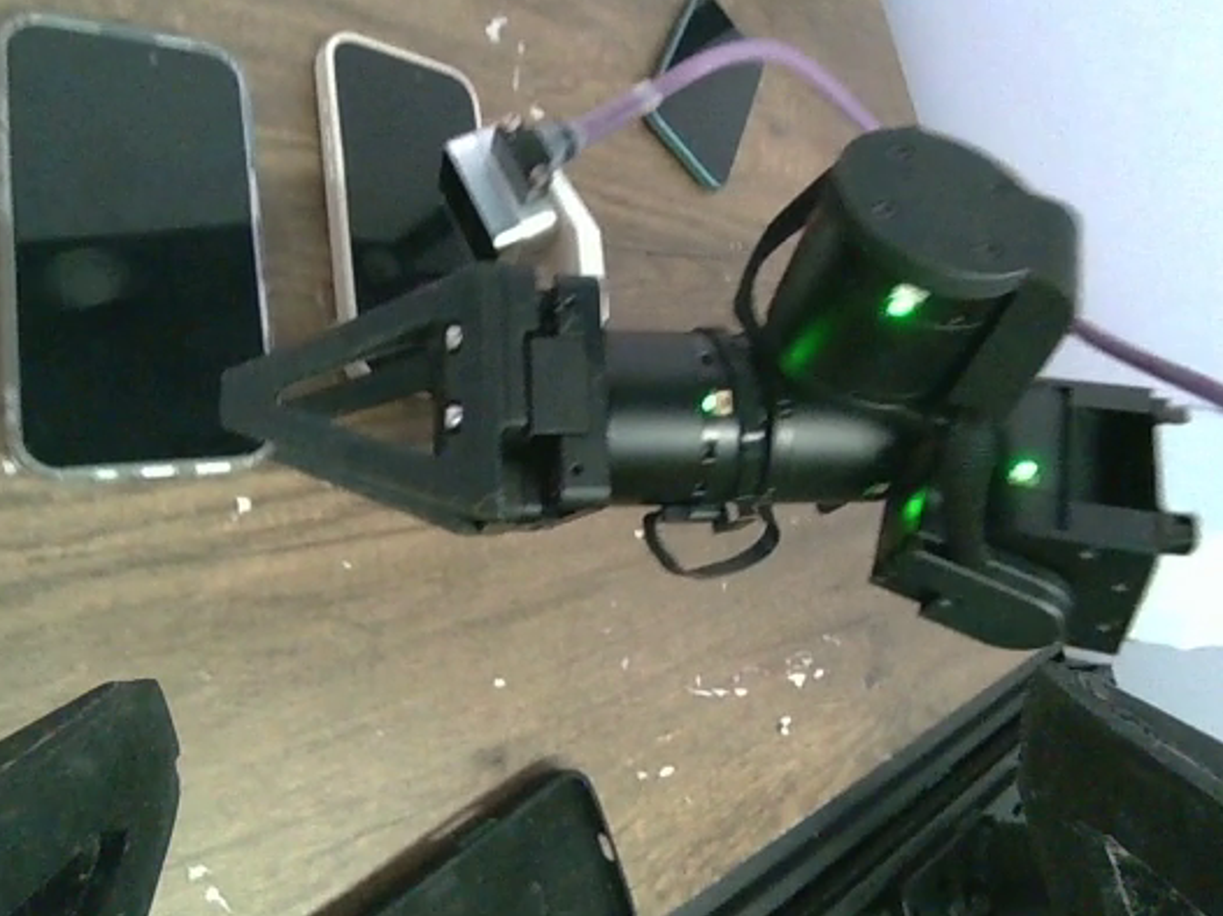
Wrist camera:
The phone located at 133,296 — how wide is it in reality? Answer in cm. 7.9
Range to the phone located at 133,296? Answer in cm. 28.5
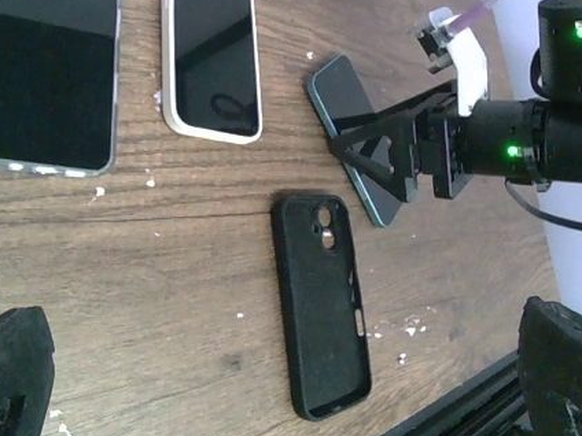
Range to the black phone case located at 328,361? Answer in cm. 37.9
